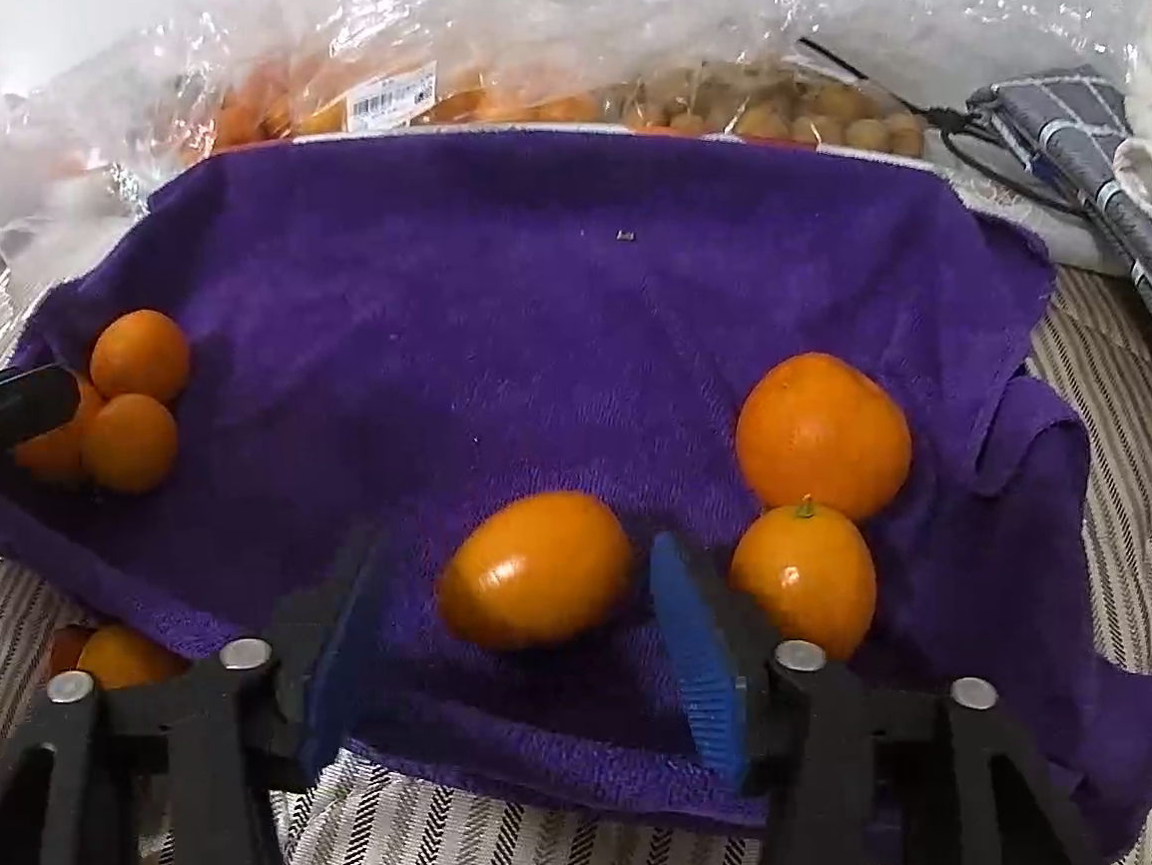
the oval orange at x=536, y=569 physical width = 4.1 cm
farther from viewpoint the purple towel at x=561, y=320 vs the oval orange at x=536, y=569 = the purple towel
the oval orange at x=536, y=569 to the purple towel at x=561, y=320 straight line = 10.3 cm
